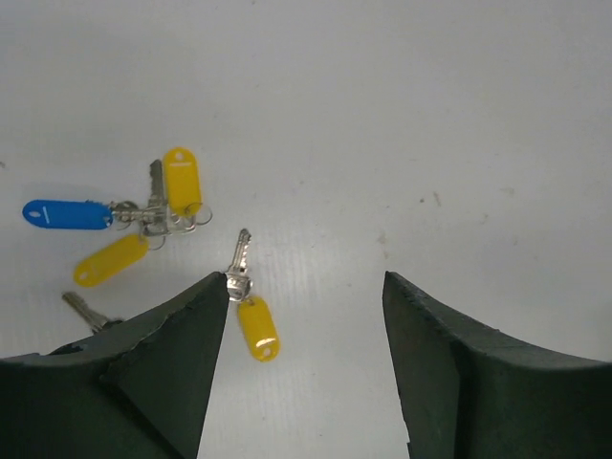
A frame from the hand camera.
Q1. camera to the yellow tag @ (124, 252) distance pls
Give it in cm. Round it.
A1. 24 centimetres

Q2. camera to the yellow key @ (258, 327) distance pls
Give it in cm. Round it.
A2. 27 centimetres

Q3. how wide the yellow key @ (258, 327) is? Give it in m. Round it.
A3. 0.02 metres

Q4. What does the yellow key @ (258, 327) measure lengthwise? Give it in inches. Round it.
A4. 2 inches

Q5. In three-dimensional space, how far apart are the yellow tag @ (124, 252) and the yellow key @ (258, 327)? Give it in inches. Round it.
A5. 4 inches

